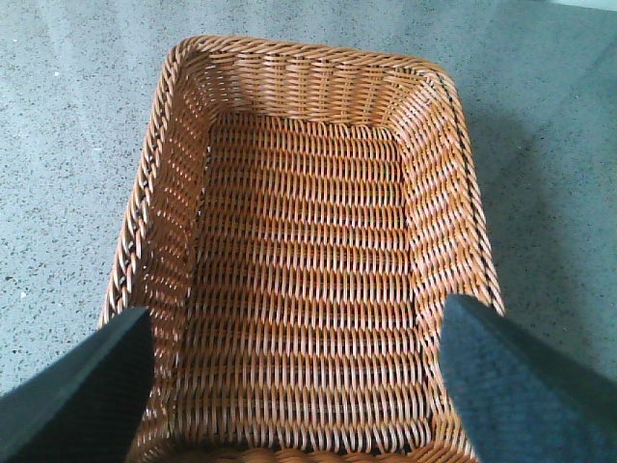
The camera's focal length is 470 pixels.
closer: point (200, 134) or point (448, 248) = point (448, 248)
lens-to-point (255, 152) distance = 0.409 metres
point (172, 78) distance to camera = 0.367 metres
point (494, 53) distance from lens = 0.545 metres
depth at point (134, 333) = 0.094 metres
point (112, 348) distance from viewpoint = 0.084 metres
